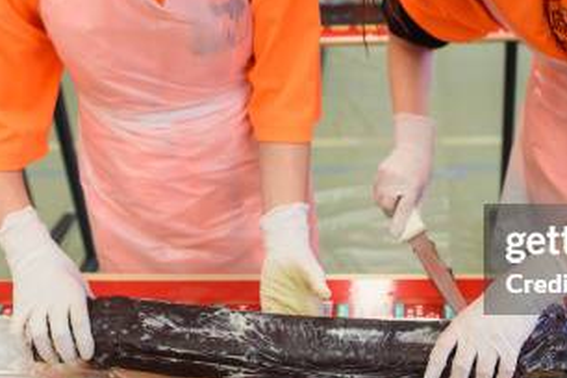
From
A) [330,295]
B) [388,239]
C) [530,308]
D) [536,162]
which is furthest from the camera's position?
[388,239]

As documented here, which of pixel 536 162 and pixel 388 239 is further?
pixel 388 239

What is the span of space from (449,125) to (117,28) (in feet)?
8.17

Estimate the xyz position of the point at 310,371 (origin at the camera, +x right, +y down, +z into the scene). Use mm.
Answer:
(43, 277, 1241)

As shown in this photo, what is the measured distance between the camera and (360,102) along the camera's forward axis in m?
3.85

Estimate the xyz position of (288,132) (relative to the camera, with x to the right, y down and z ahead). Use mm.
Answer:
(9, -101, 1419)

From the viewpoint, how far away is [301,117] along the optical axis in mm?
1416

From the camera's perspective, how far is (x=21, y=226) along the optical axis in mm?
1423

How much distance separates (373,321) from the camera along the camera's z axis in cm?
128

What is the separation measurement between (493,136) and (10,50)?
255 centimetres

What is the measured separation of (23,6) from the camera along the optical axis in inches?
53.0

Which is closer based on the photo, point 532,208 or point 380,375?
point 380,375

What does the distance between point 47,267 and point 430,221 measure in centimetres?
185

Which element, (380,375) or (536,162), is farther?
(536,162)

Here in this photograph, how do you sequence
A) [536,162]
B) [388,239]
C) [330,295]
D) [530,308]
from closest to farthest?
1. [530,308]
2. [330,295]
3. [536,162]
4. [388,239]

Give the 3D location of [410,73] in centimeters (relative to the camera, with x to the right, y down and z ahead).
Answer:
(26, -23, 159)

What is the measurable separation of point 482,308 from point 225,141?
2.04ft

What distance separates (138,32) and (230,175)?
14.4 inches

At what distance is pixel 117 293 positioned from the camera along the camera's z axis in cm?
152

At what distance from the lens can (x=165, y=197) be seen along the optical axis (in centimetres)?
163

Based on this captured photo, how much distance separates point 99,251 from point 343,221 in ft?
4.40

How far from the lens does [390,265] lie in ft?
9.08

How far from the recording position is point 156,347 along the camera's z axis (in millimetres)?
1289
